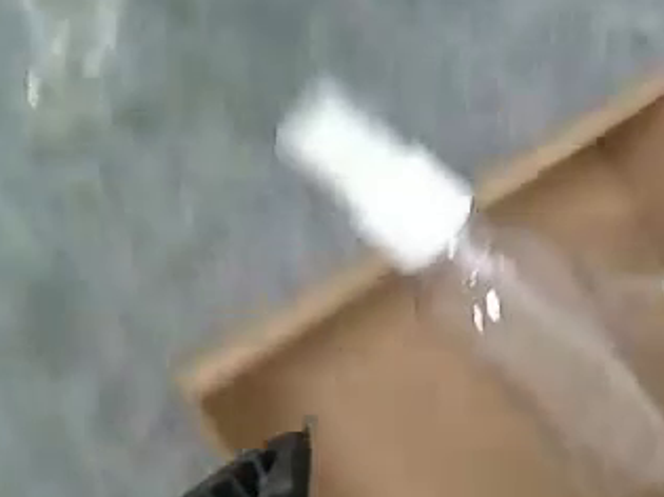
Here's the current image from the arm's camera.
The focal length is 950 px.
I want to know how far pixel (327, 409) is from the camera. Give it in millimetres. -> 288 mm.
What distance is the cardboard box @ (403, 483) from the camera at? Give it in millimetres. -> 292 mm.
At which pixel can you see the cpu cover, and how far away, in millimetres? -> The camera can't see the cpu cover from here.
